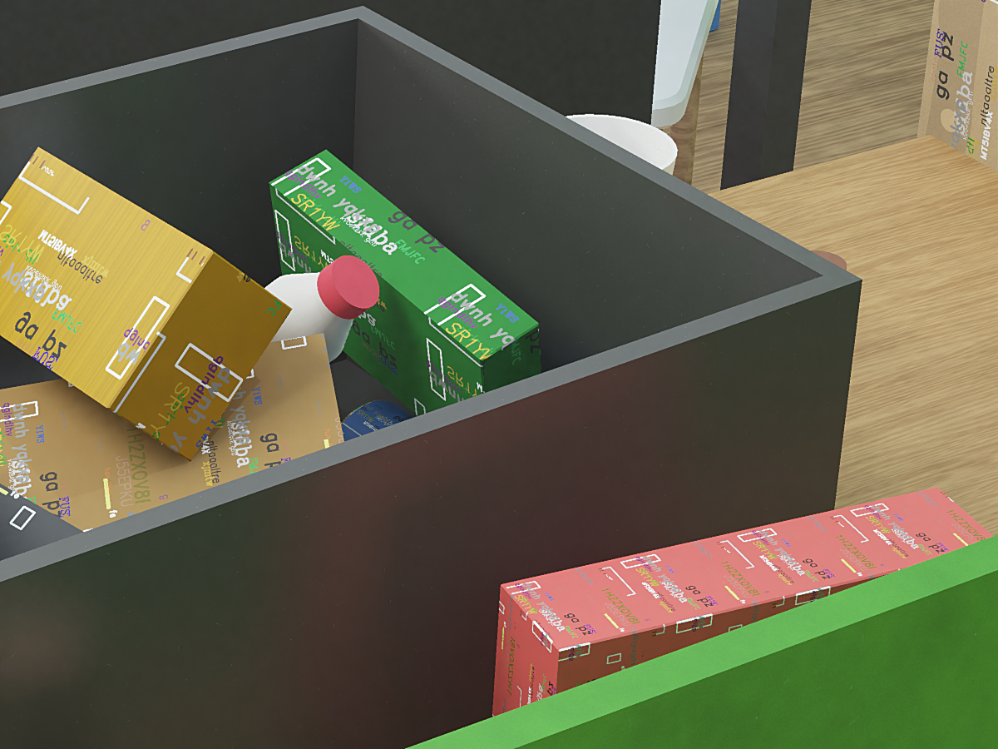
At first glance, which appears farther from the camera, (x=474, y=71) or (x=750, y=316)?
(x=474, y=71)

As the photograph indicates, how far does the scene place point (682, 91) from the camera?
9.353ft

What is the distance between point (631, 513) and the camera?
4.846ft

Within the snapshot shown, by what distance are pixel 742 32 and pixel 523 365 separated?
55.57 inches

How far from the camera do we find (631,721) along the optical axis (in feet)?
3.833

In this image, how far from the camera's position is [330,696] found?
4.579ft

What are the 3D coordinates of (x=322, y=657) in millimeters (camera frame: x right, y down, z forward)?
(-77, 123, 1382)

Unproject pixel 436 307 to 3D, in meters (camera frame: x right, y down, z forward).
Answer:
(-0.032, -0.034, 1.618)

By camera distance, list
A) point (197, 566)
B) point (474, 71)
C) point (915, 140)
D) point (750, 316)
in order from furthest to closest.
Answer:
point (915, 140), point (474, 71), point (750, 316), point (197, 566)

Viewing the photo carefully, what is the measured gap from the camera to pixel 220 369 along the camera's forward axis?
4.981ft

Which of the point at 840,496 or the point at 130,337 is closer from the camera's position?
the point at 130,337

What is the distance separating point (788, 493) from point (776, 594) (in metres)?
0.177

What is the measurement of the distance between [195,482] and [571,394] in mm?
210

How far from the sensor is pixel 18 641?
1.263 m

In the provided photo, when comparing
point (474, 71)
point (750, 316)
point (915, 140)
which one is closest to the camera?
point (750, 316)

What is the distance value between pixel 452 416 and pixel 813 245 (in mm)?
709

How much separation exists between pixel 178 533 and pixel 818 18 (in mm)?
3036

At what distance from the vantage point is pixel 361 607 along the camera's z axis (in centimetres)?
138.5

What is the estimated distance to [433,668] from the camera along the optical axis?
56.40 inches

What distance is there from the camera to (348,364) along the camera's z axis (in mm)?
1865

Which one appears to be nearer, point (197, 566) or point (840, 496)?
point (197, 566)

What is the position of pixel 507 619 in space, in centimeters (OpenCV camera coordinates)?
(0.4, 10.6, 137.2)

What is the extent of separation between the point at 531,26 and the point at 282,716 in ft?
3.609
